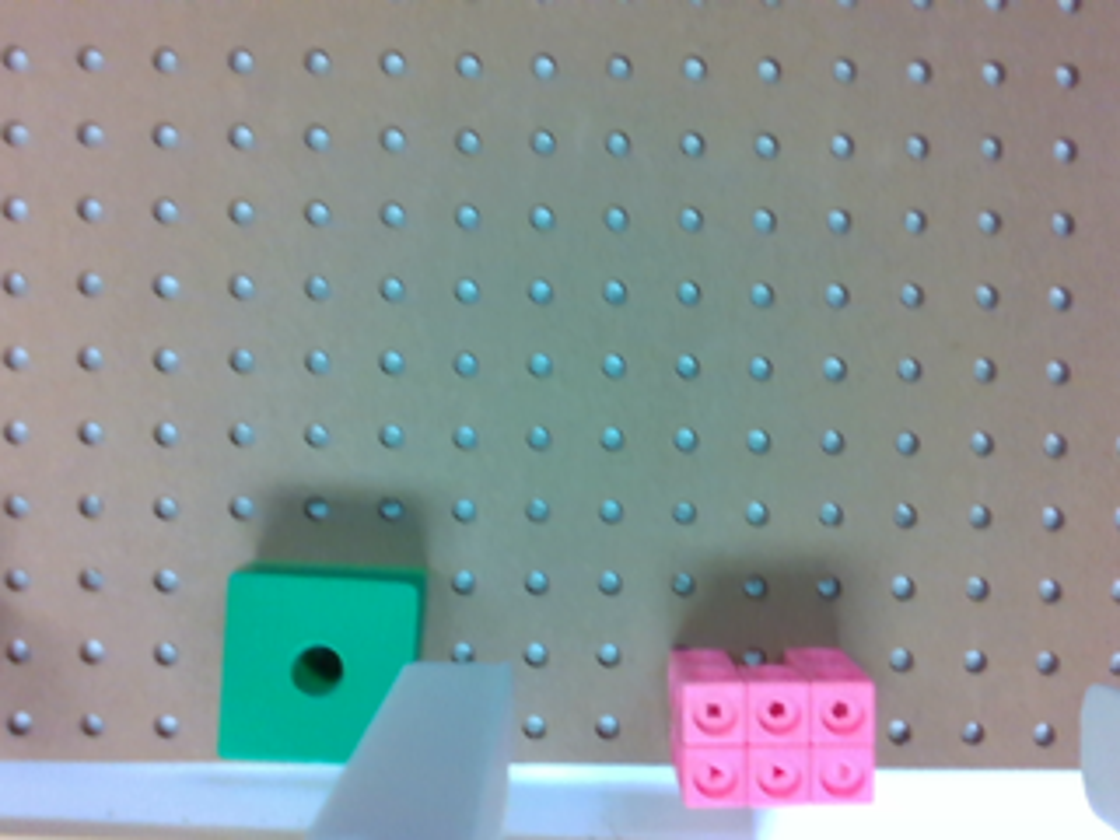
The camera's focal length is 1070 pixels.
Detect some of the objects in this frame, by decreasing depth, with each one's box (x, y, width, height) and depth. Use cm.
- green cube: [217, 564, 207, 199]; 35.8 cm
- pink plastic block: [812, 746, 63, 59]; 33.6 cm
- pink plastic block: [672, 742, 74, 66]; 33.5 cm
- pink plastic block: [746, 746, 66, 62]; 33.4 cm
- pink plastic block: [784, 648, 91, 98]; 33.2 cm
- pink plastic block: [738, 665, 70, 81]; 33.2 cm
- pink plastic block: [668, 658, 78, 88]; 33.2 cm

